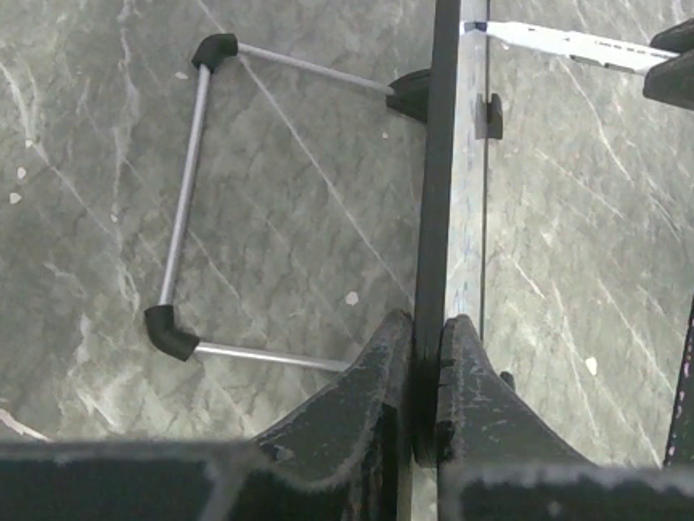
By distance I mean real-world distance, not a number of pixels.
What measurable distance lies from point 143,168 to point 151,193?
12mm

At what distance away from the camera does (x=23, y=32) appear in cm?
30.8

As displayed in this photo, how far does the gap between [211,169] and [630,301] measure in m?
0.275

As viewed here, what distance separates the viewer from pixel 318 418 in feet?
0.296

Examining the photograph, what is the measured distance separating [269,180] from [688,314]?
0.307 metres

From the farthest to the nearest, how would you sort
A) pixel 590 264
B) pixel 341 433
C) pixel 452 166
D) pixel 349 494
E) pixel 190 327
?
pixel 590 264
pixel 190 327
pixel 452 166
pixel 341 433
pixel 349 494

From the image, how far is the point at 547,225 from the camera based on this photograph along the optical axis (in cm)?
41.7

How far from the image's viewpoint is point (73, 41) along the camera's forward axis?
317mm

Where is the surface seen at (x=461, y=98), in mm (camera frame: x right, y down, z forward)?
(27, -38, 159)

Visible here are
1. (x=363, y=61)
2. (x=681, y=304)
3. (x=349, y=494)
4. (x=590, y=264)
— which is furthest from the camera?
(x=681, y=304)

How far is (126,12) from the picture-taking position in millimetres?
333

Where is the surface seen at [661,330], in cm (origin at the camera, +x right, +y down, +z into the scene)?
(20.9, 4.7, 43.6)

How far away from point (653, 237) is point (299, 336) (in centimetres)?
28.0

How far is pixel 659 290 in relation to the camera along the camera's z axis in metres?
0.448

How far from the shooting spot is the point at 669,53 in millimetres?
231

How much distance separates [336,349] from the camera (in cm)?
32.7

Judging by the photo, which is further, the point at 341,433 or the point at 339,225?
the point at 339,225

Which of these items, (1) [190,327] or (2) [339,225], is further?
(2) [339,225]

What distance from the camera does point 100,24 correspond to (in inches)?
12.79

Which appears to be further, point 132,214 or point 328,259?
point 328,259

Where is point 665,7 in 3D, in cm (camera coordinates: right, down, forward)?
(28.4, -22.7, 57.6)

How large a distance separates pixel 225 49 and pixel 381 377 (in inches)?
10.90

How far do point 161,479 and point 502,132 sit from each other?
1.348 ft
